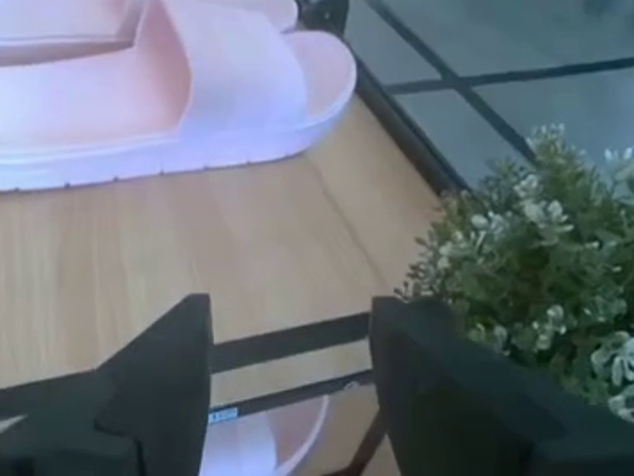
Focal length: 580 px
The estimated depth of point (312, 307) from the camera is 10.6in.
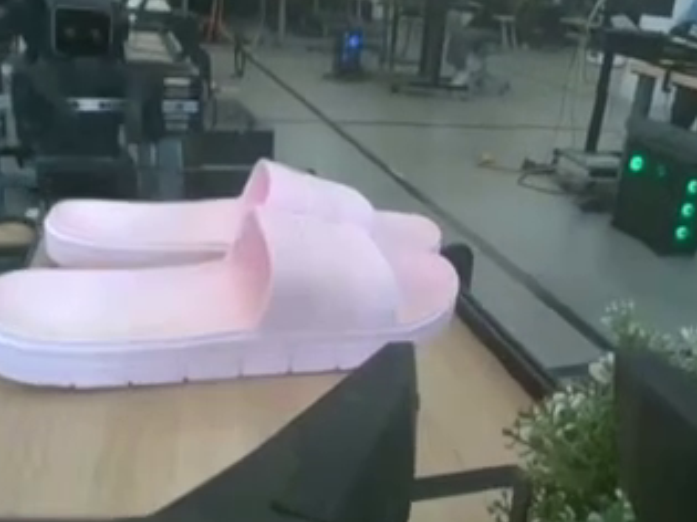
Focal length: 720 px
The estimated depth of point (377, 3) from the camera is 188.6in.
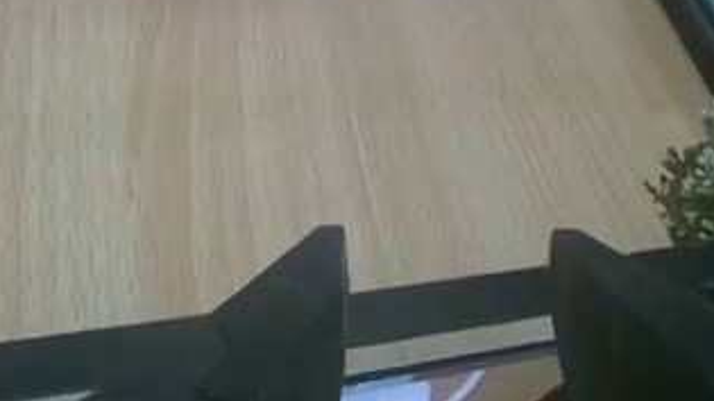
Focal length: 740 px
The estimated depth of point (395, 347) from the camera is 7.0in.
